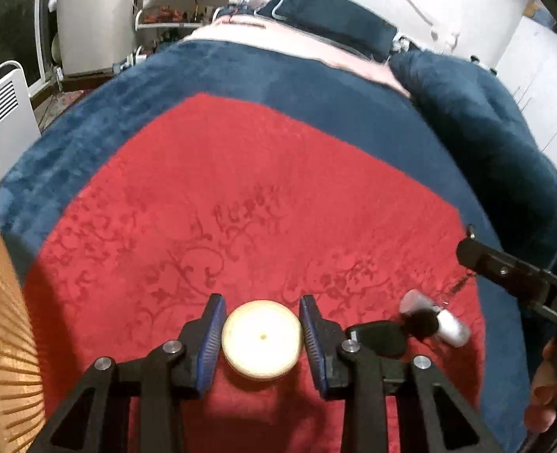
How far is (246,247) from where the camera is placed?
0.176 m

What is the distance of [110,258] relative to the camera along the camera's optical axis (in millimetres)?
131

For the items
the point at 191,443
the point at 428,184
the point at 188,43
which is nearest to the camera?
the point at 191,443

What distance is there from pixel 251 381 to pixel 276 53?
0.705 meters

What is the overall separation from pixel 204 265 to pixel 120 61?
5.333 ft

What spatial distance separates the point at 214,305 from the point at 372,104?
578mm

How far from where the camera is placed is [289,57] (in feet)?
1.809

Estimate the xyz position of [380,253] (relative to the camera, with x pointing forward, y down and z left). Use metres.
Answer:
(0.222, 0.025, -0.100)

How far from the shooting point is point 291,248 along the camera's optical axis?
0.623 ft

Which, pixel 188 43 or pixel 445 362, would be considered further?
pixel 188 43

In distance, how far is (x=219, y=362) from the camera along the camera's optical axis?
124 millimetres

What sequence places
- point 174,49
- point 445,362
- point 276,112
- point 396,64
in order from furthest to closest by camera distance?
point 396,64
point 174,49
point 276,112
point 445,362

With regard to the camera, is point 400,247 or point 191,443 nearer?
point 191,443

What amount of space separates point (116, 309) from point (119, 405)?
0.083 meters

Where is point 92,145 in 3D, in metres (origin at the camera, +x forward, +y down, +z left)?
(0.179, -0.085, 0.183)

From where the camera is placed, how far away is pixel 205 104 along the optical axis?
0.886 feet

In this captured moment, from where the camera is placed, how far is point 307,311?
0.346 feet

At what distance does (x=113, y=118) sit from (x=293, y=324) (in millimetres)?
282

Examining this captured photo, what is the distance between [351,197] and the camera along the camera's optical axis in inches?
9.89

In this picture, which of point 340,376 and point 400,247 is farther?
point 400,247

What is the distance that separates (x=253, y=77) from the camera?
377mm

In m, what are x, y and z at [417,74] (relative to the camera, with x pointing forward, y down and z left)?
(0.639, -0.554, -0.507)

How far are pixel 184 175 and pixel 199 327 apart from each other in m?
0.143
